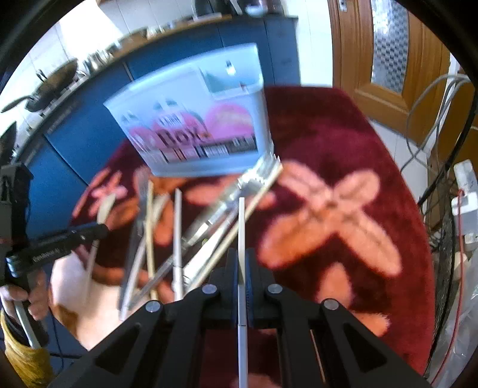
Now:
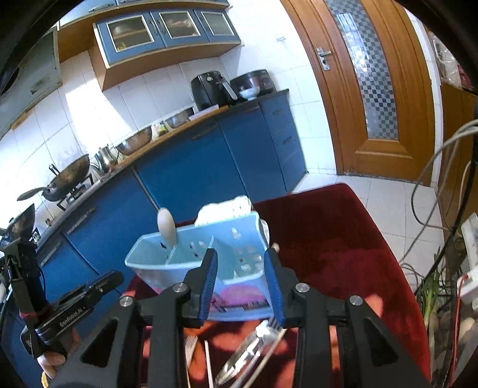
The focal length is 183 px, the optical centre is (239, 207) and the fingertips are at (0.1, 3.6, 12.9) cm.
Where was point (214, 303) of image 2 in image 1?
[195, 137]
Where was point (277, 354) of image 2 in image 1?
[262, 207]
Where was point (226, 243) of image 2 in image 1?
[217, 79]
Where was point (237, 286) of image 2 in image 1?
[225, 106]
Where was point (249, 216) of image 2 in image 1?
[247, 49]
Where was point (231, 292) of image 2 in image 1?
[217, 118]
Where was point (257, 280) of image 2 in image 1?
[250, 96]
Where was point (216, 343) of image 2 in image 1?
[190, 197]
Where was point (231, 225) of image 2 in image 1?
[227, 58]
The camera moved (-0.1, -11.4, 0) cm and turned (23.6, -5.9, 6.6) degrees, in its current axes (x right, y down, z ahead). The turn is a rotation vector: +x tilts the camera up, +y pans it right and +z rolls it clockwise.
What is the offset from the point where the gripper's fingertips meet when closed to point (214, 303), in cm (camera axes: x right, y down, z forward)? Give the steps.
Match in image 1: (195, 137)
Lens distortion: too large to triangulate
Depth: about 21.1 cm
Right of the camera: about -3.3 cm
Down from the camera: about 12.3 cm
Offset = (right, down, depth) - fingertips = (-3.3, 12.3, 21.1) - (0.1, 3.6, 12.9) = (-3.4, 8.7, 8.2) cm
Would the fingertips close on that exact spot? no
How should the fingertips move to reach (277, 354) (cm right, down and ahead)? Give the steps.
Match in image 1: (262, 207)
Lens distortion: too large to triangulate
Depth: about 17.0 cm
Right of the camera: about 4.7 cm
Down from the camera: about 18.4 cm
Offset = (right, down, depth) - fingertips = (4.7, 18.4, 17.0) - (0.1, 3.6, 12.9) = (4.6, 14.8, 4.1) cm
Would the fingertips close on that exact spot? no
